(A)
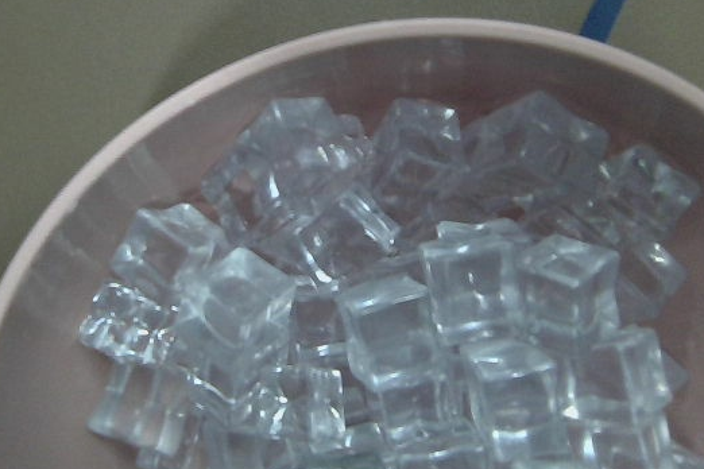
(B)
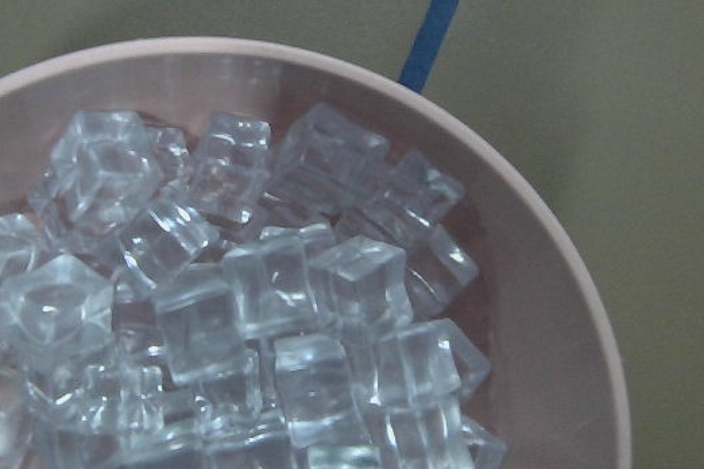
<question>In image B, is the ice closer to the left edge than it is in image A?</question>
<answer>Yes.</answer>
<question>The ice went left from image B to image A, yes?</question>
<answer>No.</answer>
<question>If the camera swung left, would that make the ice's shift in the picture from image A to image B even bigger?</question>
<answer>No.</answer>
